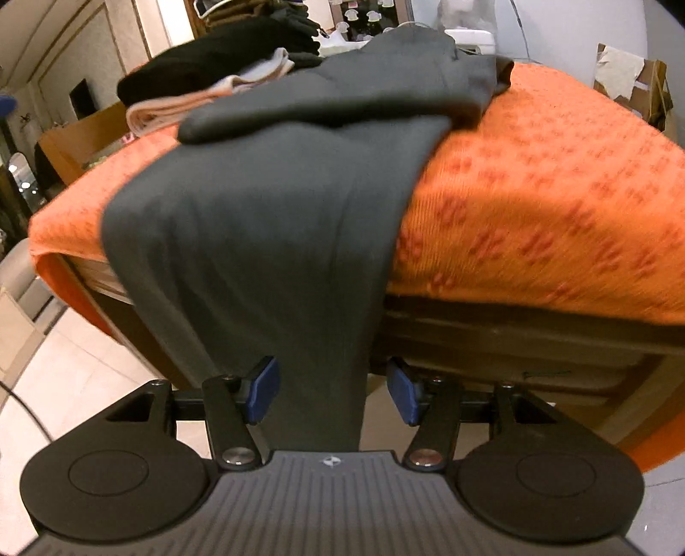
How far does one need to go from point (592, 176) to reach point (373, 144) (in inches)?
3.98

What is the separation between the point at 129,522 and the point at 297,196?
0.12 m

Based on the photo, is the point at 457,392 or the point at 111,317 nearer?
the point at 457,392

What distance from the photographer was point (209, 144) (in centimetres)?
19.7

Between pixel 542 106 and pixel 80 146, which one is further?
pixel 80 146

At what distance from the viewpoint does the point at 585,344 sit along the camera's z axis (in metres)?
0.11

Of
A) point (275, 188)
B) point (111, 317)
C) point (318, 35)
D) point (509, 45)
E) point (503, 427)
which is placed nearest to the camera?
point (503, 427)

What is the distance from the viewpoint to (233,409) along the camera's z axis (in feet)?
0.25

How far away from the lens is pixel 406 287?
4.72 inches

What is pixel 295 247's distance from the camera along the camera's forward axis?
12.0 cm

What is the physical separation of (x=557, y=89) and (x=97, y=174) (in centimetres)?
61.9

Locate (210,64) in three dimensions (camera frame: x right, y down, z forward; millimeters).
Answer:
(-201, -364, 398)

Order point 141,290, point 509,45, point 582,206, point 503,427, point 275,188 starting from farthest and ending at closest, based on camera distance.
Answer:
point 509,45
point 141,290
point 275,188
point 582,206
point 503,427

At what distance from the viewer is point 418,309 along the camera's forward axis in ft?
0.44

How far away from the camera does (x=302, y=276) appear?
0.404 feet

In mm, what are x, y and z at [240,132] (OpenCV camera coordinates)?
(-63, -106, 193)

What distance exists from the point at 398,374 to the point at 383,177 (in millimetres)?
71

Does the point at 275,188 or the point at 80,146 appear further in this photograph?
the point at 80,146

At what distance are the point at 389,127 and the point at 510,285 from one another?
99 mm

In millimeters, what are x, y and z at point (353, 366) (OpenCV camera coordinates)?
(8, 33, 134)

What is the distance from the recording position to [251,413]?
8.5 centimetres

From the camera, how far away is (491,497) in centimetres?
4.2

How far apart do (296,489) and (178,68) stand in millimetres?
578
